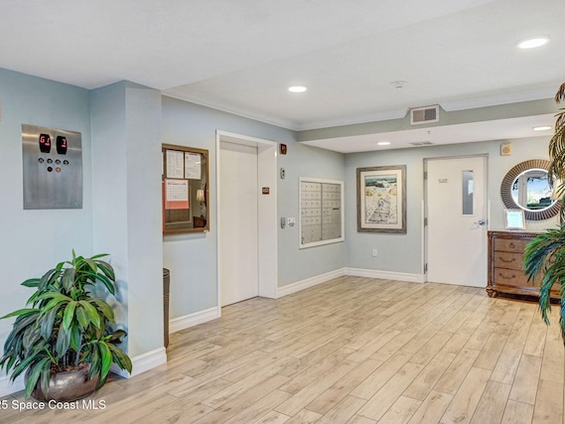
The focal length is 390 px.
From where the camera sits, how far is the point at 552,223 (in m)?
5.00

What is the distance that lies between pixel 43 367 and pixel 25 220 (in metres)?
0.99

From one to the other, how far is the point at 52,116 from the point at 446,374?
3417 mm

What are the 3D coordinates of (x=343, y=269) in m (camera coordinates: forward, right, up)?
(6.66, 1.03, -0.98)

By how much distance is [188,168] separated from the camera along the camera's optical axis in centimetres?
387

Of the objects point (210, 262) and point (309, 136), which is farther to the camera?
point (309, 136)

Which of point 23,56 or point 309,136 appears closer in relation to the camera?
point 23,56

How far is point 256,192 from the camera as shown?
521 cm

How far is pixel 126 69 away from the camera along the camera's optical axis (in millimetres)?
2615

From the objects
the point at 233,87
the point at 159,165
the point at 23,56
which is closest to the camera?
the point at 23,56

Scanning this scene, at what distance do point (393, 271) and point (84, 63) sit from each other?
521 centimetres

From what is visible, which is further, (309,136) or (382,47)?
(309,136)

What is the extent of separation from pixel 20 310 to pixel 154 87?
5.83 ft

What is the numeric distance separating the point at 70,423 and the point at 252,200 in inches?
130

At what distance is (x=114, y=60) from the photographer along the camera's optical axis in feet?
8.07

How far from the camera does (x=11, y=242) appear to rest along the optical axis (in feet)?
8.73

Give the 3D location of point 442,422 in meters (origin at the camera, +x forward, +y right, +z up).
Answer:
(2.23, 0.92, -1.21)

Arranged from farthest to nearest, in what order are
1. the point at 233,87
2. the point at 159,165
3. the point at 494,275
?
the point at 494,275
the point at 233,87
the point at 159,165

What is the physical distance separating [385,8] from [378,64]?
126 centimetres

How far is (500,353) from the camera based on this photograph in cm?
324

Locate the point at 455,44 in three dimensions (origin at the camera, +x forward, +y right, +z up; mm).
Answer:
(2629, 1168, 1134)

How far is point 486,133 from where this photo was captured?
4.79 meters

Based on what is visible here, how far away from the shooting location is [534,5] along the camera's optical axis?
6.98ft
